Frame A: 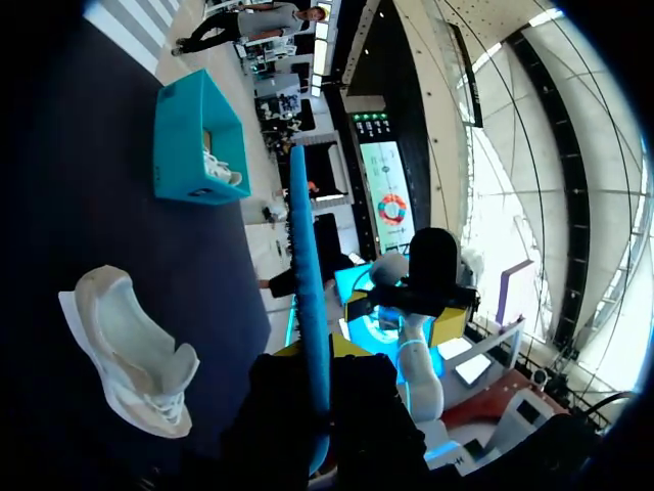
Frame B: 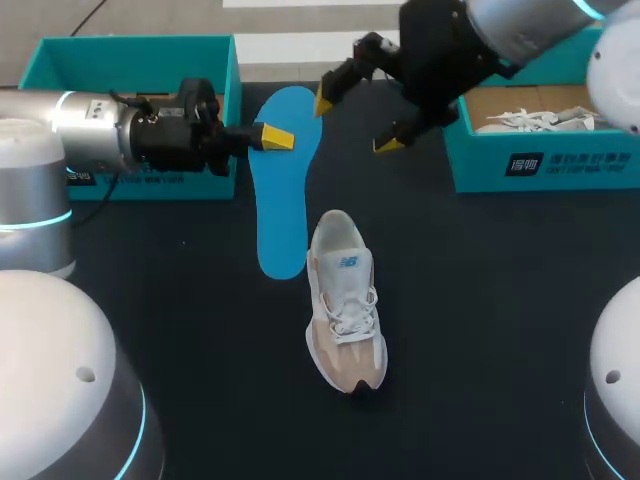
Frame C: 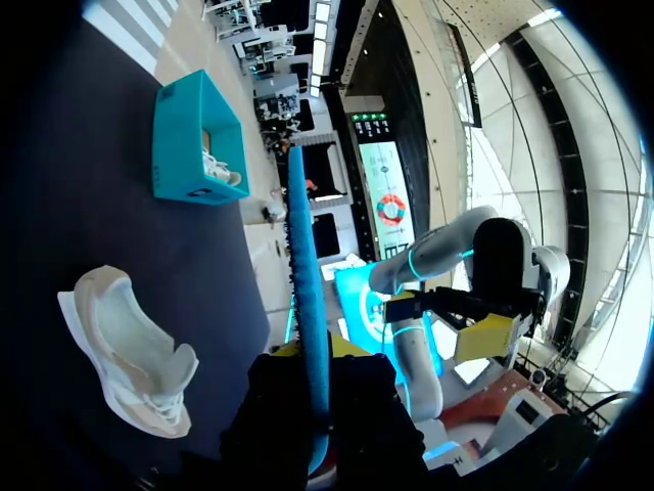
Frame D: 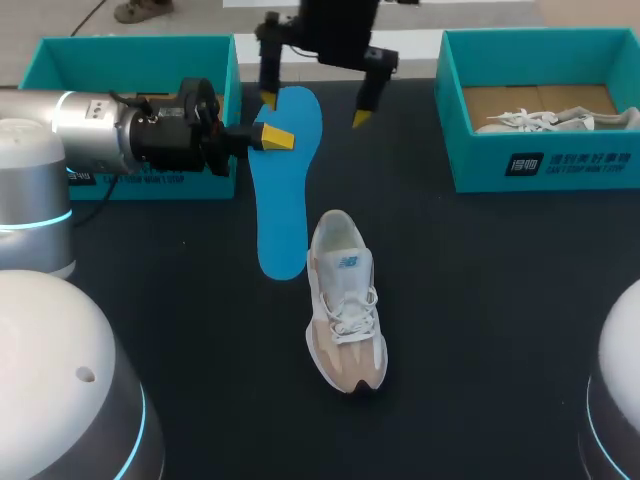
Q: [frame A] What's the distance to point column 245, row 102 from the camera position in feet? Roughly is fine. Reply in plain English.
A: Maybe 15 ft.
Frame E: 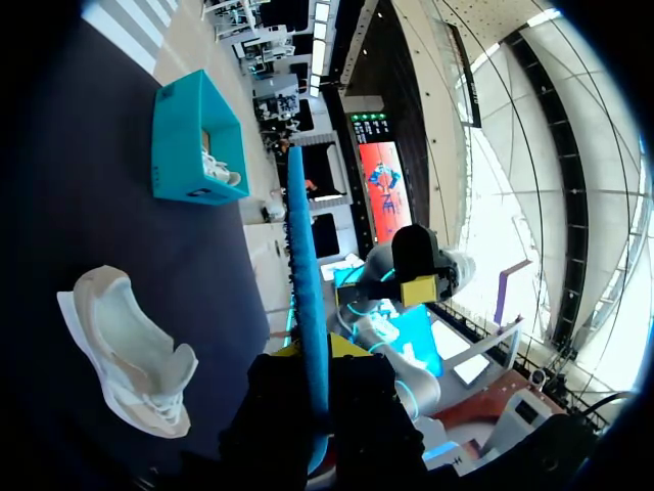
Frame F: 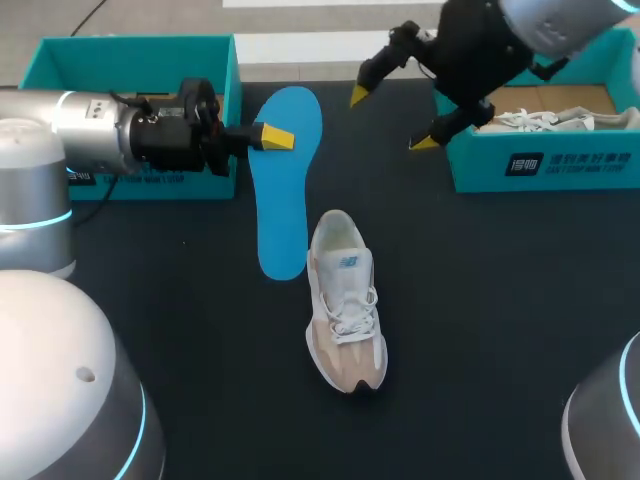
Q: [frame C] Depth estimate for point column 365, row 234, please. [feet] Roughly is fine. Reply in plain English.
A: The depth is 26 ft.
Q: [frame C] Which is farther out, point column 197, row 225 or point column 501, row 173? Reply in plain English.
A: My answer is point column 501, row 173.
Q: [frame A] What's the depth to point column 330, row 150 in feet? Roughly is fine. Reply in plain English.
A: That's 25 ft.
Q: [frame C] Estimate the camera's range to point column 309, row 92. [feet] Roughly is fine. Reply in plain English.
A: Depth: 22 ft.
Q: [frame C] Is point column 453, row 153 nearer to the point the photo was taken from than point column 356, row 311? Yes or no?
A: no
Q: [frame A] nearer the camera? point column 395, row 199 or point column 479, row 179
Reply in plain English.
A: Point column 479, row 179, I think.
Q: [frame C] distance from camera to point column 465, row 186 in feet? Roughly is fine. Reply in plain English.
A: It's 18 ft away.
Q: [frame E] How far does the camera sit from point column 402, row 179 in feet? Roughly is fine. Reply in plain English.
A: It's about 24 ft away.
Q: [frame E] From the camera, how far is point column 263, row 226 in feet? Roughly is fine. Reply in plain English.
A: The depth is 16 ft.
